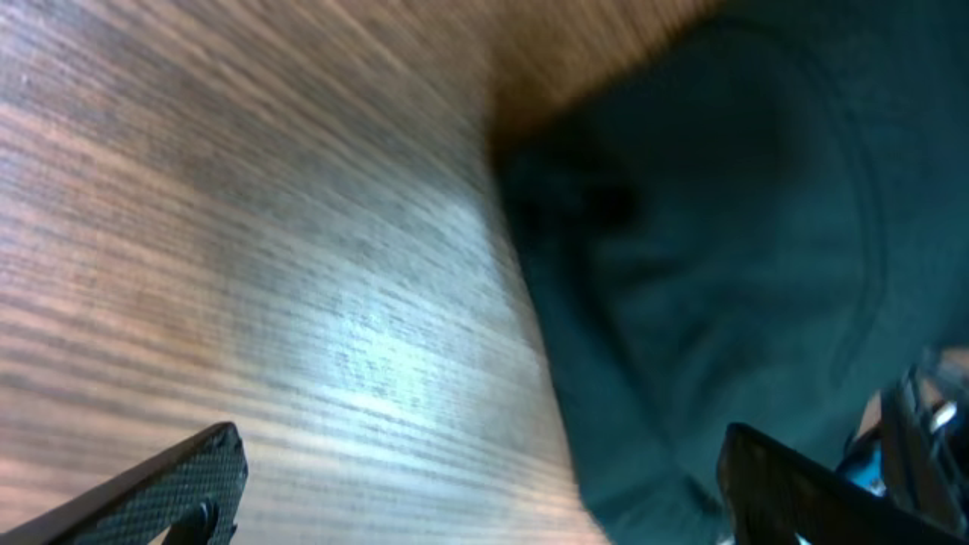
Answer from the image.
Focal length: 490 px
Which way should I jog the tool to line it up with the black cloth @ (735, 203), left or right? Right.
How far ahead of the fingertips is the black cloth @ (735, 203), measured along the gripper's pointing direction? 2.1 inches.
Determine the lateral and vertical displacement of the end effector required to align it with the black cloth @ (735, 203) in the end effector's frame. 2.6 inches right and 1.3 inches up.
